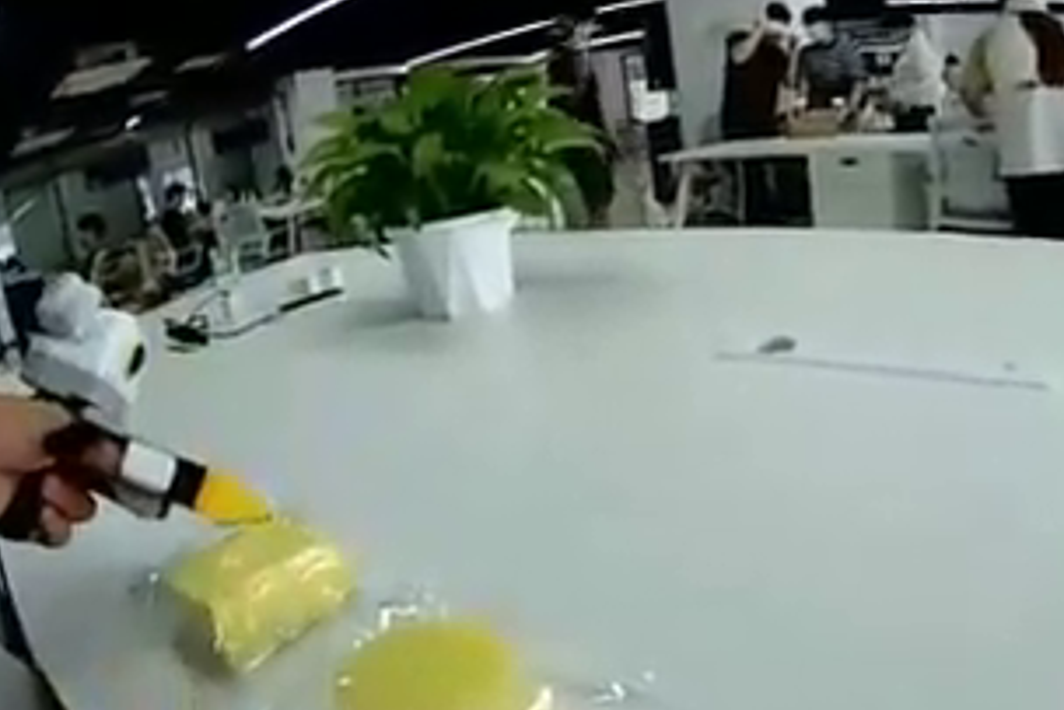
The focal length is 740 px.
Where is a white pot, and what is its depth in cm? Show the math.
Position in the image: (456, 260)
Edges: (407, 278), (510, 256)
Span in pixels = √((510 - 407)² + (278 - 256)²) = 105 px
Actual span ≈ 13.4 cm
Distance from the camera = focal length × actual span / span in pixels = 740 × 13.4 / 105 = 94.4 cm
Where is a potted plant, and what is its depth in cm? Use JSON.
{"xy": [425, 173], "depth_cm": 78.2}
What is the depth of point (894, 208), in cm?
297.9
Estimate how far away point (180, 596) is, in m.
0.332
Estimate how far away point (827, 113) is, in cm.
394.2
